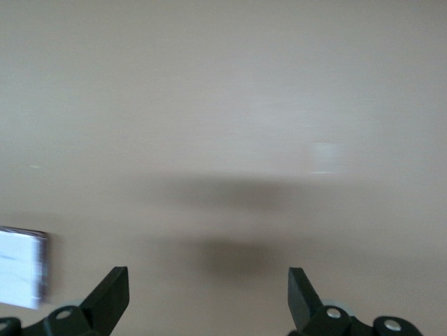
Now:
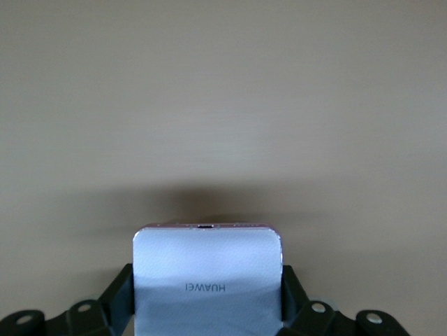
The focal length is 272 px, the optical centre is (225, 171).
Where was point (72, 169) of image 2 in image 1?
[247, 114]
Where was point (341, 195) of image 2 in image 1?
[427, 163]
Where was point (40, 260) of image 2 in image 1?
[218, 167]
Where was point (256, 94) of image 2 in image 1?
[379, 83]
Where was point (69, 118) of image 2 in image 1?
[251, 82]
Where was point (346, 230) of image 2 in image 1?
[424, 188]
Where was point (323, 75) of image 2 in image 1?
[434, 74]
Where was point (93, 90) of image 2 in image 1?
[270, 66]
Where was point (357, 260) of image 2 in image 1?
[428, 210]
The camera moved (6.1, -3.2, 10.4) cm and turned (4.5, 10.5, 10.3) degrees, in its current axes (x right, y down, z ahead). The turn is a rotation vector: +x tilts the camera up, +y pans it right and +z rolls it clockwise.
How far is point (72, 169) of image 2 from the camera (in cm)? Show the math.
Match in image 1: (247, 114)
Lens distortion: small
Without the rotation = (247, 114) rotated by (-4.5, -10.5, -10.3) degrees = (189, 137)
Shift in x = 189 − 72 = 117 px
Pixels from centre = 189 − 225 = -36 px
Depth = (focal length × move right − pixels from centre × move ahead) ÷ shift = (272 × 6.1 − (-36) × 10.4) ÷ 117 = (1659.2 − (-374.4)) ÷ 117 = 2033.6 ÷ 117 = 17.4 cm
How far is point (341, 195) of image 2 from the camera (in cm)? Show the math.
Match in image 1: (427, 163)
Lens distortion: small
Without the rotation = (427, 163) rotated by (-4.5, -10.5, -10.3) degrees = (356, 156)
Shift in y = 156 − 195 = -39 px
Pixels from centre = 156 − 171 = -15 px
Depth = (focal length × move down − pixels from centre × move ahead) ÷ shift = (272 × (-3.2) − (-15) × 10.4) ÷ (-39) = (-870.4 − (-156)) ÷ (-39) = -714.4 ÷ (-39) = 18.3 cm
